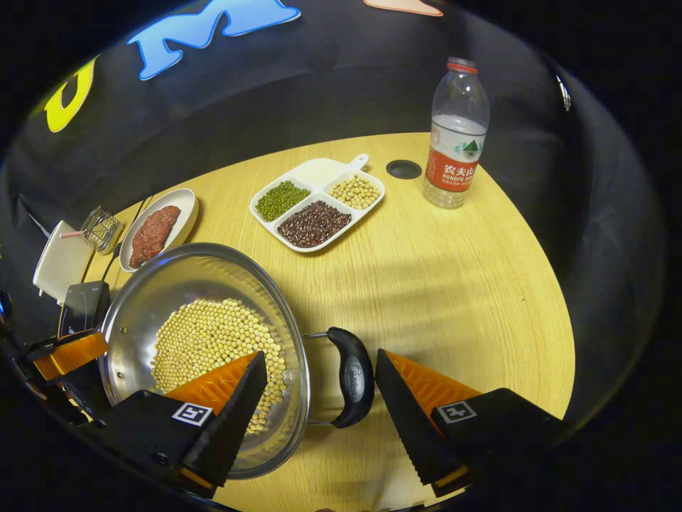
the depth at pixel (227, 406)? 6.8 centimeters
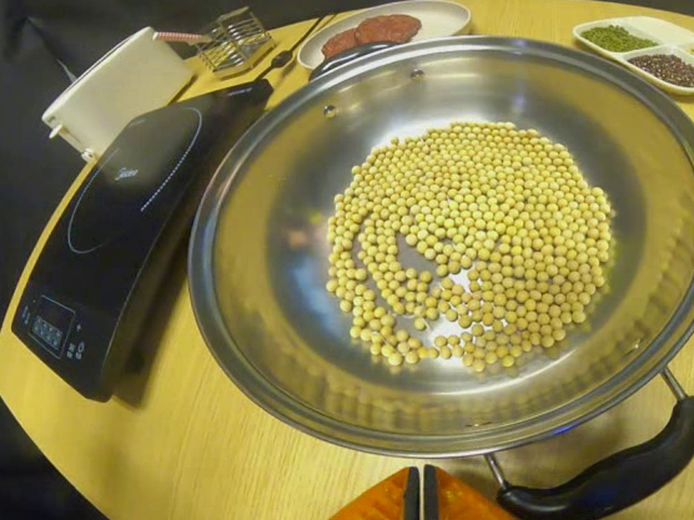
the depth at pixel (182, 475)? 23.4 centimeters
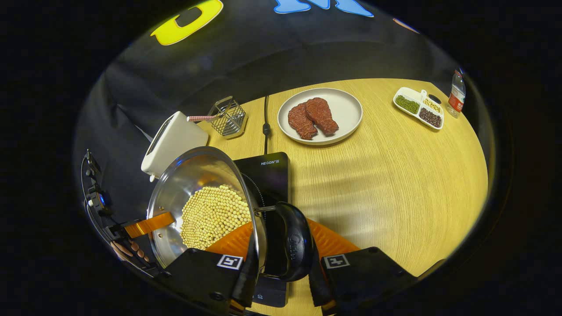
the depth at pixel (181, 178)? 21.6 centimeters
